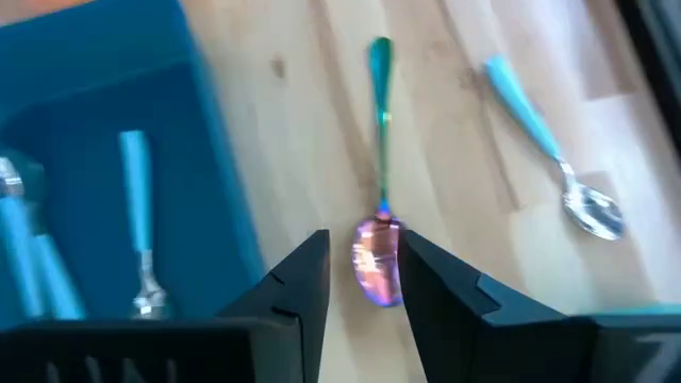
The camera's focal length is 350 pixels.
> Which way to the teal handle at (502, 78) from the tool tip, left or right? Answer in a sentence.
To center on the teal handle at (502, 78), the arm must translate right.
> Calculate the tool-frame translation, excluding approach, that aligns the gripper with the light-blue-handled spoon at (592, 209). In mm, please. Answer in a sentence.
The in-plane displacement from the gripper axis to the light-blue-handled spoon at (592, 209) amounts to 175 mm to the right and 45 mm down.
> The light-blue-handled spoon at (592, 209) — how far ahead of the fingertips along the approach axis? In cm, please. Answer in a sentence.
Along the gripper's pointing direction, the light-blue-handled spoon at (592, 209) lies ahead of the fingertips by 13.7 cm.
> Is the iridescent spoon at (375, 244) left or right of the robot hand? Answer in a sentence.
The iridescent spoon at (375, 244) lies to the gripper's right.
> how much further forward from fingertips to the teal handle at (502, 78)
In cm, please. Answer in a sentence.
To be level with the teal handle at (502, 78), the gripper must still advance 18.4 cm.
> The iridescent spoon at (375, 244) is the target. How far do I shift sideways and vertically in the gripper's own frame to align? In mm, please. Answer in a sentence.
In the gripper's own frame, pointing the fingers straight at the iridescent spoon at (375, 244) calls for a shift of 13 mm to the right and 59 mm down.
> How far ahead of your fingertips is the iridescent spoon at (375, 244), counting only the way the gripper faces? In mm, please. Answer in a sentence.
For the fingertips to be even with the iridescent spoon at (375, 244), the arm must advance 110 mm.
